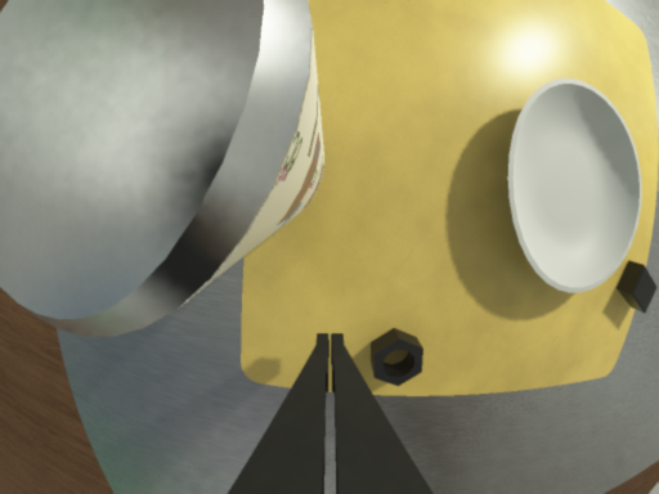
> Need the left-right offset of the bowl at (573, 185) wrt the fingertips.
Right 5.7 inches
> At what distance from the camera does the nut appear?
6.1 inches
> How much do the fingers need to go left or right to get in line with the nut?
Right 1.5 inches
> Up or down, going by the wrist camera, to point the end effector at the bowl?
Up
